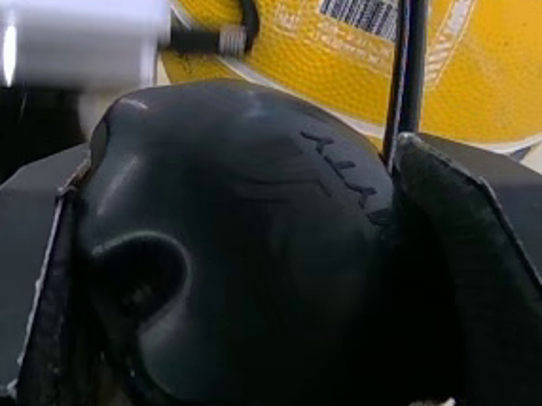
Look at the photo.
Which is closer to the camera if you compare the spot at pixel column 14, row 99 and the spot at pixel column 18, row 251? Answer in JSON.
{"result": "spot at pixel column 18, row 251"}

Check which of the spot at pixel column 520, row 209 and the spot at pixel column 256, row 67 is farther from the camera. Answer in JSON.
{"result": "spot at pixel column 256, row 67"}

Of the spot at pixel column 44, row 63 and the spot at pixel column 184, row 219, which lies nearer to the camera? Answer in JSON.
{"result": "spot at pixel column 184, row 219"}

Estimate how far from the lens the spot at pixel column 317, row 251 is. [inches] Answer in JSON.
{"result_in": 3.0}

Tell me the distance between the spot at pixel column 317, row 251 and the spot at pixel column 14, row 99. [inches] Answer in JSON.
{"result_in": 5.3}

